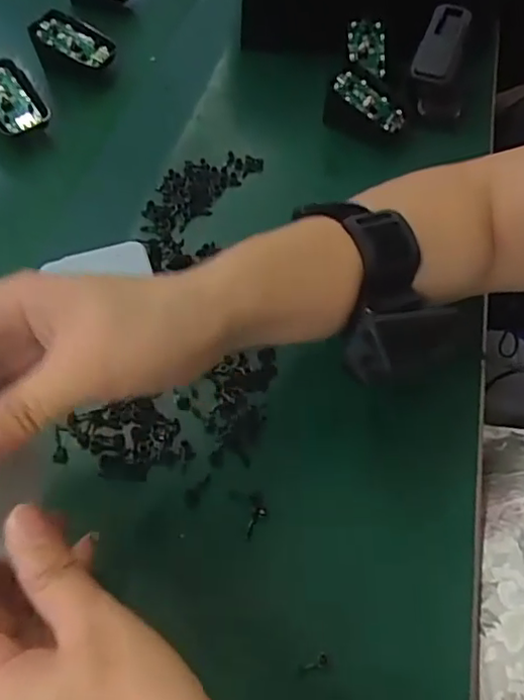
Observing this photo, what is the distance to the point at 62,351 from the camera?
0.227 metres

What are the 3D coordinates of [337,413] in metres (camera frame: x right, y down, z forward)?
(0.044, 0.036, 0.361)

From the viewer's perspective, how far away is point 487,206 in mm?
327

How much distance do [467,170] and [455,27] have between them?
215 millimetres

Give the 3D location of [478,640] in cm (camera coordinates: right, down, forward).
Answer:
(10.5, 14.2, 31.4)

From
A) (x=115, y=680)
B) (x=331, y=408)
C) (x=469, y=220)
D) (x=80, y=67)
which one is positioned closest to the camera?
(x=115, y=680)

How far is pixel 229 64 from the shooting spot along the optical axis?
20.38 inches

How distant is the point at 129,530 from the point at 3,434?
0.109 metres

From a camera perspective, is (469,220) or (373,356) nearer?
(373,356)

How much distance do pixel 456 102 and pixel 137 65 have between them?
0.912 ft

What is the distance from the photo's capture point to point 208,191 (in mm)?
450

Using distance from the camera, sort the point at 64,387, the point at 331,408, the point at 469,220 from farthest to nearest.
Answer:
1. the point at 331,408
2. the point at 469,220
3. the point at 64,387

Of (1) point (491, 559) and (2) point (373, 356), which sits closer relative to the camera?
(2) point (373, 356)

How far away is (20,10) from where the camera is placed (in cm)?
85.8

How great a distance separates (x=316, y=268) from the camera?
0.292 meters

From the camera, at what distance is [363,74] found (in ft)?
1.611

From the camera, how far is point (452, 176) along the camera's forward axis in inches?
13.21

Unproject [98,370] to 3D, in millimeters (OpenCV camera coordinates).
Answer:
(-62, 8, 232)

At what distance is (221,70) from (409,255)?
302 millimetres

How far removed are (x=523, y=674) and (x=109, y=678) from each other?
20.1 centimetres

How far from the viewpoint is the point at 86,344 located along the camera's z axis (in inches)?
9.00

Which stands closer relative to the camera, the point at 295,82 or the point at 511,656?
the point at 511,656

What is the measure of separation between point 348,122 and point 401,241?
0.218 meters
